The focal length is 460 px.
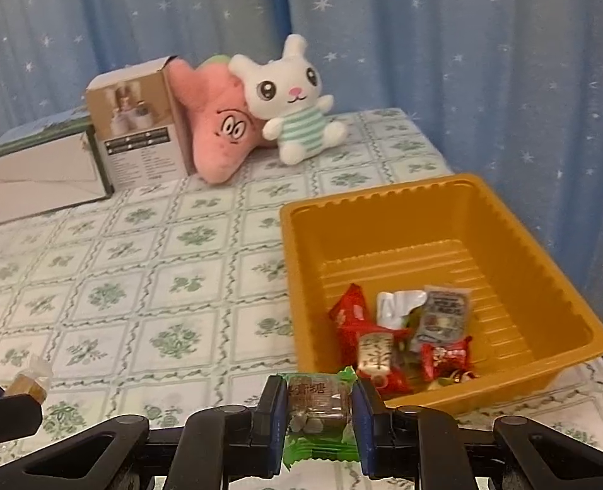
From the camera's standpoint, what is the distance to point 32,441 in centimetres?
35.3

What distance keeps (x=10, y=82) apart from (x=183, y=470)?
129.1 cm

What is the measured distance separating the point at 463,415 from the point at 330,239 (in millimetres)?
235

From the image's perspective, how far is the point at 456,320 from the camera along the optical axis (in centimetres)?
37.2

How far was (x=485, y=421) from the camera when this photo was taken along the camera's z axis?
0.313 m

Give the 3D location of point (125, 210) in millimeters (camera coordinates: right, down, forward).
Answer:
(-267, -54, 686)

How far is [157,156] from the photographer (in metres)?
0.728

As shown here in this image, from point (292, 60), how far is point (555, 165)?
59.2 cm

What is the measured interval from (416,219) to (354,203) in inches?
2.72

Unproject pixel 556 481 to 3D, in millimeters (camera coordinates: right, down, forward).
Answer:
(40, 37, 60)

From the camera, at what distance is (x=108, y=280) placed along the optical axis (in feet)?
1.773

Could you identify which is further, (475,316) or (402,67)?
(402,67)

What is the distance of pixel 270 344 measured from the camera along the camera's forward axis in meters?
0.418

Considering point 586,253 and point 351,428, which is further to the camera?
point 586,253

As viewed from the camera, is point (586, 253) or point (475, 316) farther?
point (586, 253)

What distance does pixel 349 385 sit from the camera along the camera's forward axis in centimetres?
13.3

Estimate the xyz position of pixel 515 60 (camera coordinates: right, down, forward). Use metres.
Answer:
(0.414, -0.369, 0.811)

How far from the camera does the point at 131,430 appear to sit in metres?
0.085

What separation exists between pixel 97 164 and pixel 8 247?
7.91 inches

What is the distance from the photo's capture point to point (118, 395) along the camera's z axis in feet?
1.281

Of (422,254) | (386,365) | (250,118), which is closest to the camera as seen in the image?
(386,365)

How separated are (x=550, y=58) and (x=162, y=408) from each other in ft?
2.874

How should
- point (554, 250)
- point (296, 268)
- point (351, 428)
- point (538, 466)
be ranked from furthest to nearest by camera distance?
point (554, 250)
point (296, 268)
point (351, 428)
point (538, 466)
